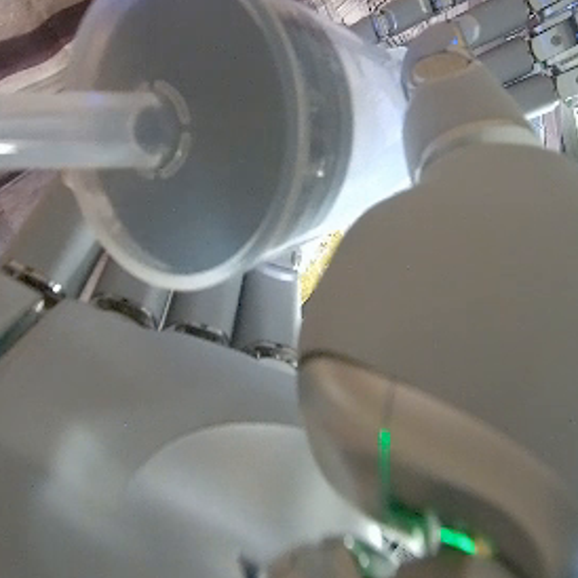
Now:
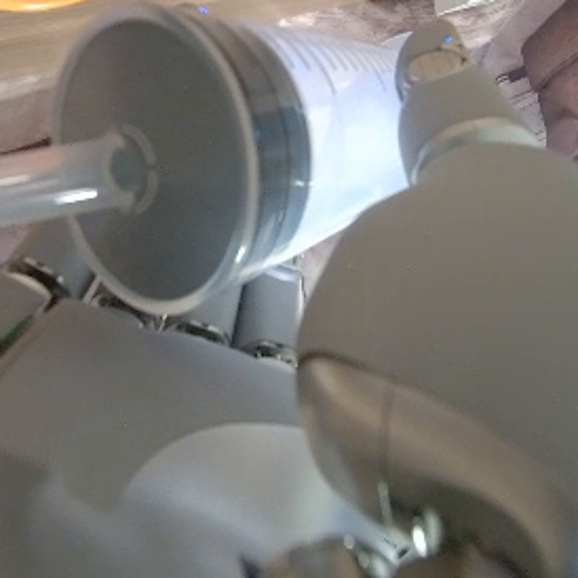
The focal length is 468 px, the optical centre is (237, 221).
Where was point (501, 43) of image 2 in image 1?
out of view
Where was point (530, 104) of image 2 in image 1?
out of view
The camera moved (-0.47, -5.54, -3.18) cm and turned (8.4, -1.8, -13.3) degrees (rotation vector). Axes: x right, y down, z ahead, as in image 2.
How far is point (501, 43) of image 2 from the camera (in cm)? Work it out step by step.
Match in image 1: out of view, so can't triangulate
Depth by eye ≈ 91.2 cm
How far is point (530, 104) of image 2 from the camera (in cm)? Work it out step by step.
Match in image 1: out of view, so can't triangulate
Depth by eye ≈ 94.8 cm
